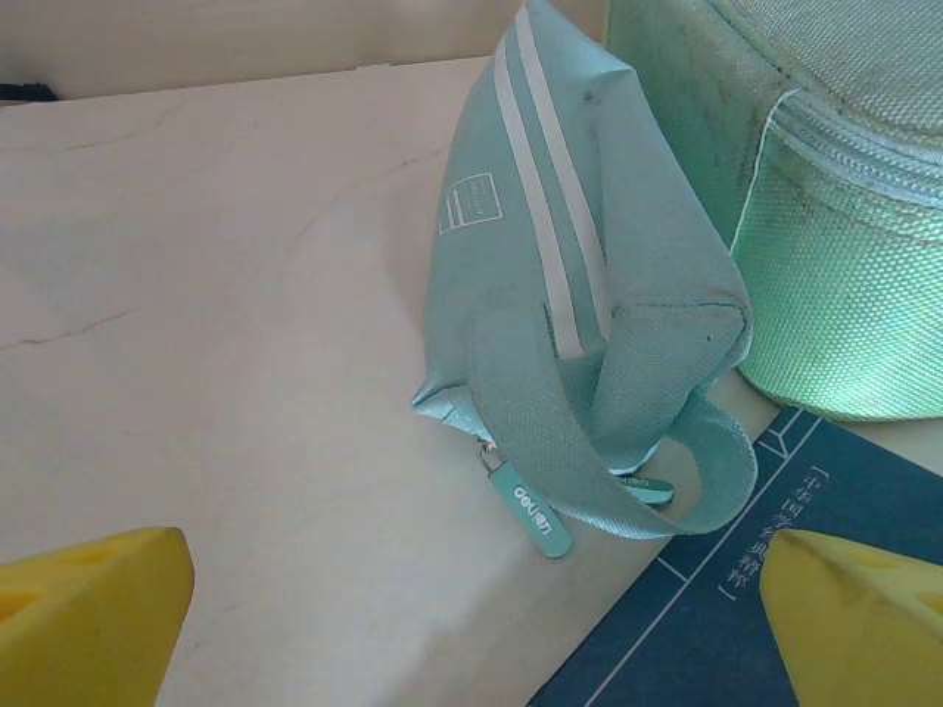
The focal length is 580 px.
If the robot's leftward approach in the camera view was meant to end in line with the dark book, which error did it make, overshot or stopped short?
overshot

To centre the dark book in the frame, would a left or right pan of the camera help?
right

